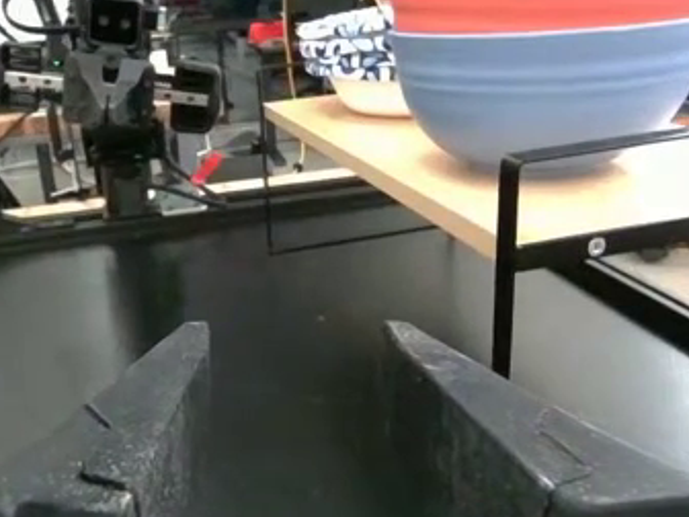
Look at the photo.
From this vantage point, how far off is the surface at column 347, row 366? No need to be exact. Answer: Approximately 0.46 m.
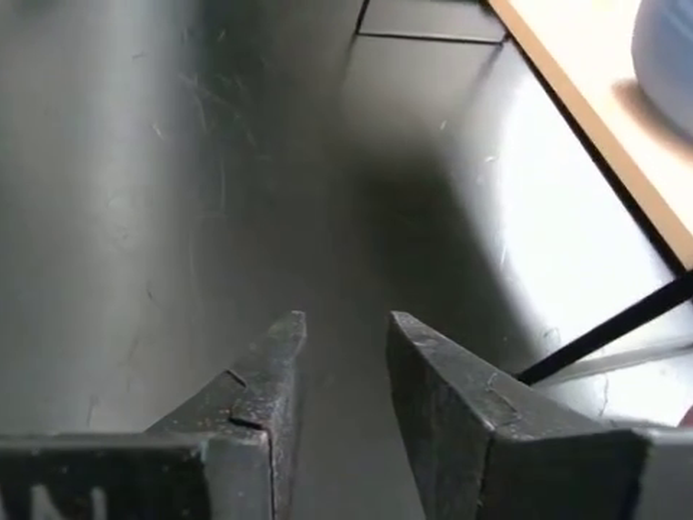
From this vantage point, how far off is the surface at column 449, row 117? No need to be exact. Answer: Approximately 0.48 m.
